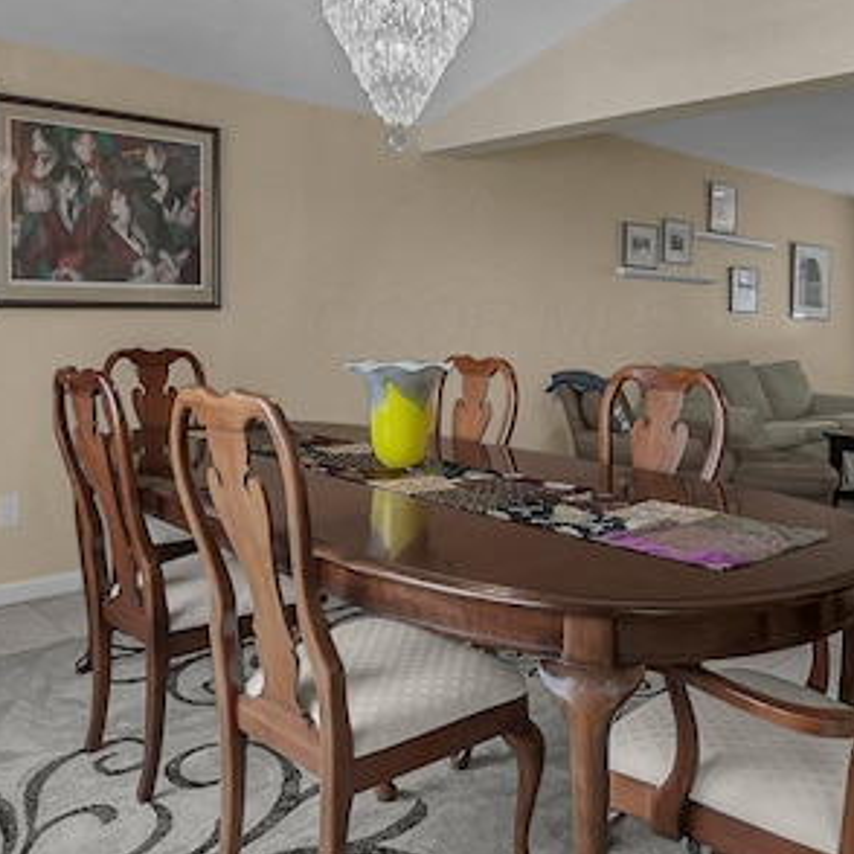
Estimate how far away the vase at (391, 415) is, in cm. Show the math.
Edges: (399, 360), (399, 471)
Physical size ≈ 28.3 cm
Apparent size = 471 - 360 = 111 px
Focal length ≈ 930 px
Depth = focal length × physical size / apparent size = 930 × 28.3 / 111 = 237.1 cm
